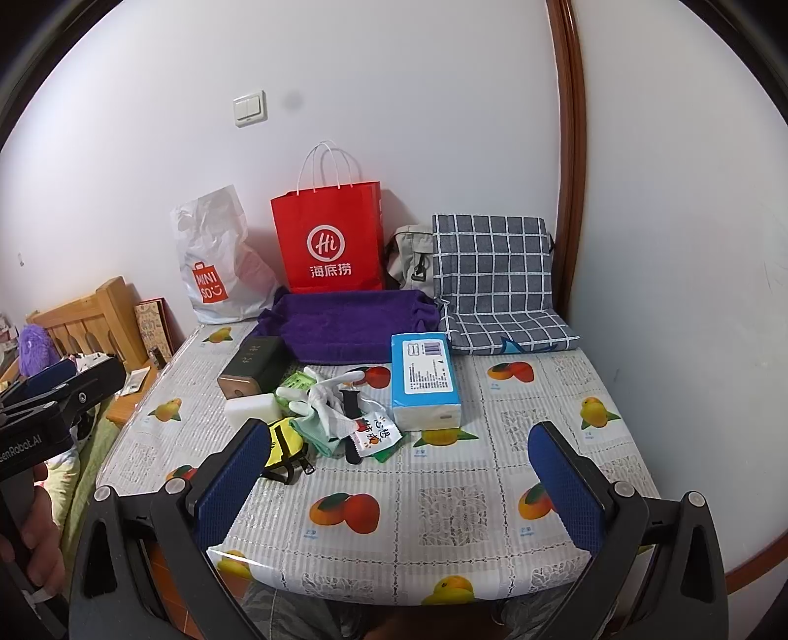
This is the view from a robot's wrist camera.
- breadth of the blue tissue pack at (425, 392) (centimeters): 8.9
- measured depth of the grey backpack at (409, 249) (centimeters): 66.4
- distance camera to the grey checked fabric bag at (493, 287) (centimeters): 62.1
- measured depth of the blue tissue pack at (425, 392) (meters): 0.394
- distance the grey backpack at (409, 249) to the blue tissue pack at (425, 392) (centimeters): 38.0
